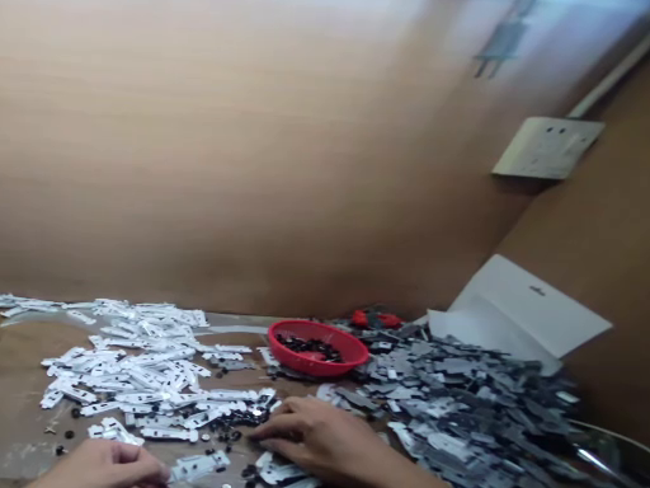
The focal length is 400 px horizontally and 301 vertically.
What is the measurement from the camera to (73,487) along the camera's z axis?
0.613 ft

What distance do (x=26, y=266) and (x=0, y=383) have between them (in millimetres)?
289

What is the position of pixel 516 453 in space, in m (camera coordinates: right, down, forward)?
(0.206, 0.306, 0.494)

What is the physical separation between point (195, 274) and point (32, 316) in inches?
11.31

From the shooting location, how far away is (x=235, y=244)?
0.655 metres

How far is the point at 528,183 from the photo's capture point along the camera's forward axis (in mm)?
777

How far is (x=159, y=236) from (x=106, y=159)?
163mm

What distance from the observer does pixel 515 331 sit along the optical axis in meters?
0.732

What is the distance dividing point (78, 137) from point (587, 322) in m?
0.745

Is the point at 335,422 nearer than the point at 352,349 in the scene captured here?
Yes

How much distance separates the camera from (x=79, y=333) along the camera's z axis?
19.62 inches

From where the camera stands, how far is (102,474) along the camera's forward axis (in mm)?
208

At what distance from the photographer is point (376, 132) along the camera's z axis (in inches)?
26.04

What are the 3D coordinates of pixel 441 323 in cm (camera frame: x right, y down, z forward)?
(19.3, 18.7, 80.1)

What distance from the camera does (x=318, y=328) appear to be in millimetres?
671

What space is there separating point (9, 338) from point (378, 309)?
0.623 m

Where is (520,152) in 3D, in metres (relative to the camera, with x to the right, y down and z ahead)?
(0.232, -0.144, 0.718)

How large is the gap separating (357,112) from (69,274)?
0.511m

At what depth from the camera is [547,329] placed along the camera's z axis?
697 millimetres
